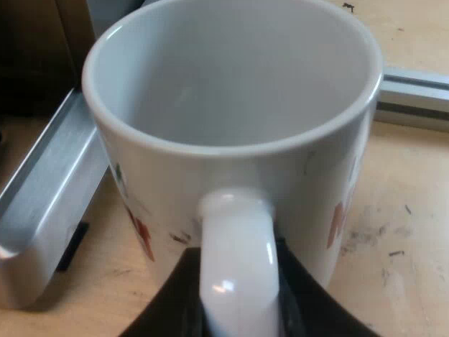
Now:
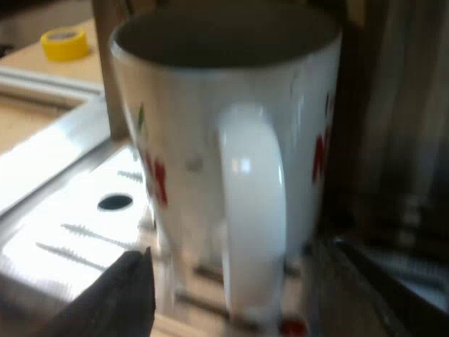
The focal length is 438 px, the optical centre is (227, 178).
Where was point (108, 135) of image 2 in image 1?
out of view
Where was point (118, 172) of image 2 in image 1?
out of view
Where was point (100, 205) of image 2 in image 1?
out of view
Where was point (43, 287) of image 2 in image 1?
out of view
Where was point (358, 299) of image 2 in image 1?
on the gripper
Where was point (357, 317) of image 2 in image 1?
on the gripper
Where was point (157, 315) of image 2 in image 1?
out of view
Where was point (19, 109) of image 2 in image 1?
out of view
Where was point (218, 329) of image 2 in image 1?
out of view
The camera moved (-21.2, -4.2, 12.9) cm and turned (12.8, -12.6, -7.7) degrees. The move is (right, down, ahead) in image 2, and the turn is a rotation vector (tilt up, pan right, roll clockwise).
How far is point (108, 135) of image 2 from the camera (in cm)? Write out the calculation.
Match in image 1: out of view, so can't triangulate
Estimated depth ≈ 30.7 cm
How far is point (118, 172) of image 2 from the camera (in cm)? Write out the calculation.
Match in image 1: out of view, so can't triangulate
Estimated depth ≈ 25.9 cm
